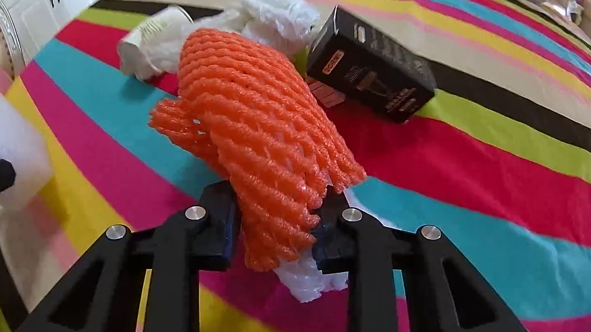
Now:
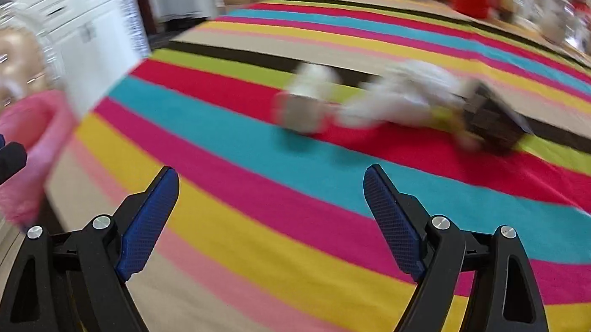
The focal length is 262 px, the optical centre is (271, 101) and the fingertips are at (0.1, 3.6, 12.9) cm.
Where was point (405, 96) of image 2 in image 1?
[240, 31]
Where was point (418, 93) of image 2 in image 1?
[257, 27]
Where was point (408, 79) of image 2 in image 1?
[244, 11]
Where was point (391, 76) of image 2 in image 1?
[230, 9]
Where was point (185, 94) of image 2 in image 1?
[81, 50]
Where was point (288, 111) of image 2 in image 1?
[124, 57]
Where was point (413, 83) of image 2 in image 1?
[249, 14]
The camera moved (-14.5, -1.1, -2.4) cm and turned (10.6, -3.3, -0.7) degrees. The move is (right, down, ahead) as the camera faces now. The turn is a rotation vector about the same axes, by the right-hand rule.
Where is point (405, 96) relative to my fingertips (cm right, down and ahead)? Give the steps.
Same point in image 1: (240, 31)
Lens distortion: too large to triangulate
Depth: about 23.3 cm
Right of the camera: about 13.2 cm
Down from the camera: about -0.5 cm
Offset = (right, down, depth) - fingertips = (13.2, -0.5, 23.3) - (0.1, 3.6, 12.9) = (13.1, -4.1, 10.4) cm
Between the fingers? no
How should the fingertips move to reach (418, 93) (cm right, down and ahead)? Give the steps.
Same point in image 1: (257, 27)
Lens distortion: too large to triangulate
Depth: about 23.3 cm
Right of the camera: about 14.7 cm
Down from the camera: about -0.8 cm
Offset = (right, down, depth) - fingertips = (14.7, -0.8, 23.3) - (0.1, 3.6, 12.9) = (14.6, -4.4, 10.4) cm
Between the fingers? no
